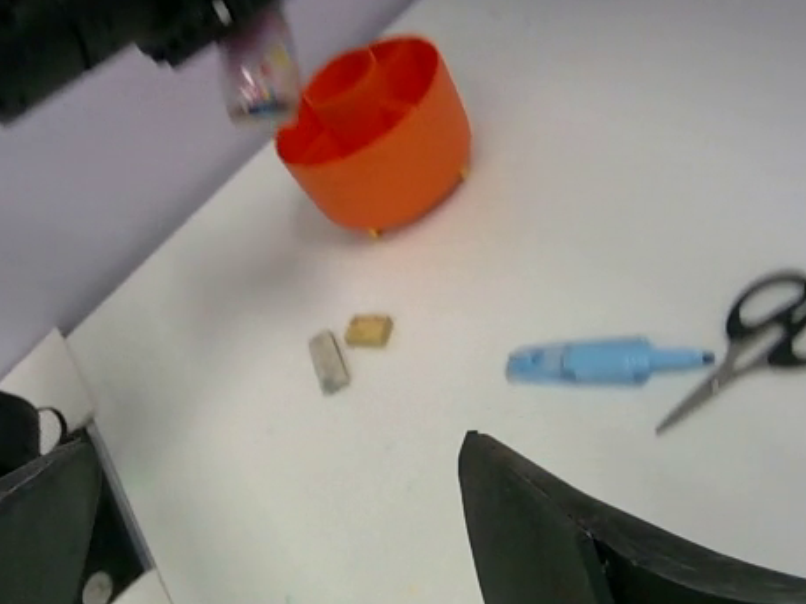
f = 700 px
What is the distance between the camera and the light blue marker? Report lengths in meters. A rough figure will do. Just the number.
0.40

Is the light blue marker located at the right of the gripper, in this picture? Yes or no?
Yes.

